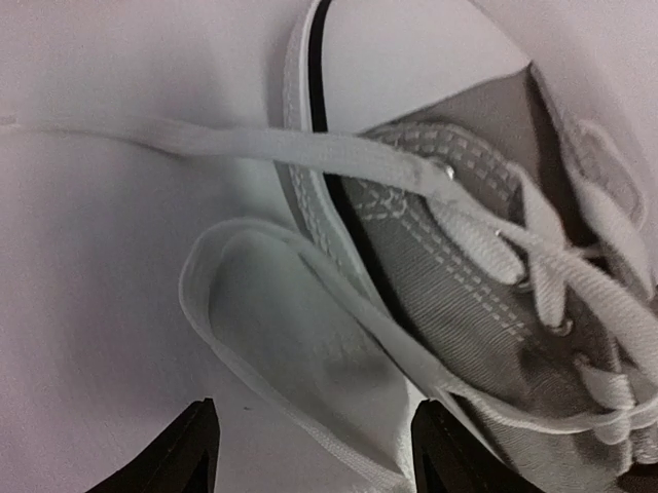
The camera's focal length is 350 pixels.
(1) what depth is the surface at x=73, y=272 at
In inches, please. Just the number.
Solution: 3.9
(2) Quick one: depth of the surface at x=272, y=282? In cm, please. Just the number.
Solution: 10.7
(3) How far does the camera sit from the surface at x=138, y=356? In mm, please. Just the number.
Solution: 98
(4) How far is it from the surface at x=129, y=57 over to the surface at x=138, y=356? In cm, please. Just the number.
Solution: 11.3
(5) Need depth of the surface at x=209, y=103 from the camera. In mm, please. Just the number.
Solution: 113
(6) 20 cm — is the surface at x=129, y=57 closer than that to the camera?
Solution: Yes.
